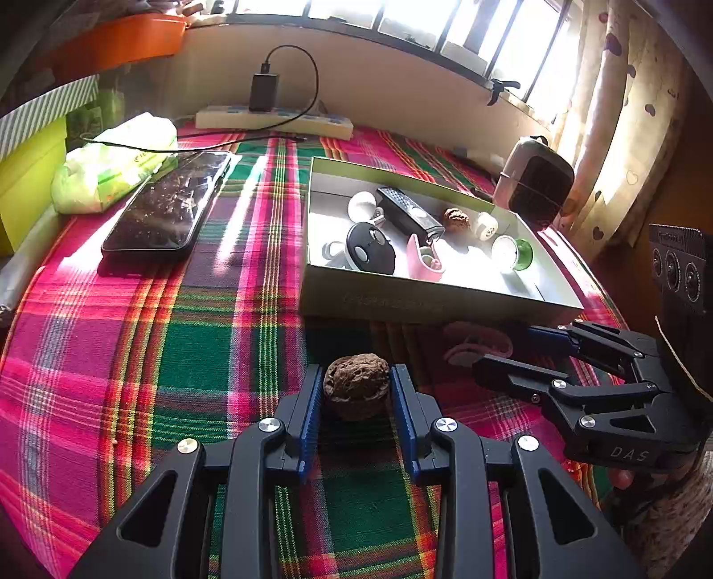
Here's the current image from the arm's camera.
Give the depth of the surface at (x=208, y=464) relative to the camera. Measure in cm. Roughly is fine. Just the number.
Answer: 6
How much distance separates the camera from the surface at (x=499, y=251) in cm? Roughly is fine. Just the number.
Answer: 24
From the camera, how far is the surface at (x=152, y=140) in cm? Roughly is fine. Just the number.
Answer: 18
From this vantage point, how far off is the surface at (x=360, y=318) in cm? Roughly is fine. Just the number.
Answer: 15
Compute the norm of the vector from the surface at (x=551, y=248) to the surface at (x=499, y=251). Measure in cm. Roughly is fine. Just the number.
Answer: 22
